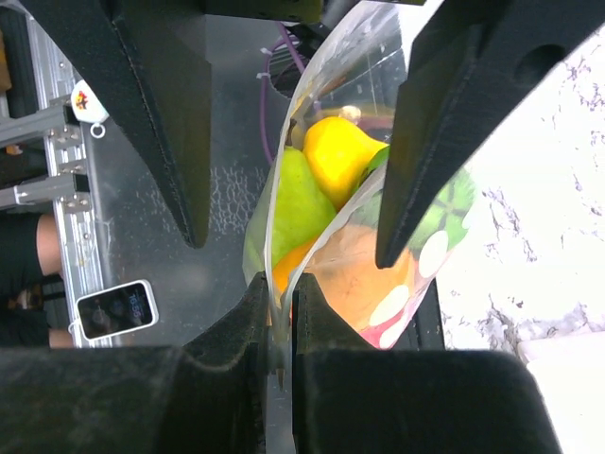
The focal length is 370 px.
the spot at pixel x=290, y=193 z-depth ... 230 mm
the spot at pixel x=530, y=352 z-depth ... 432 mm
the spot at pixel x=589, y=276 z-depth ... 426 mm
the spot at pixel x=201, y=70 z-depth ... 114 mm
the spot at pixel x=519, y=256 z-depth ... 447 mm
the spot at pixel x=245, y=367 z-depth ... 66 mm
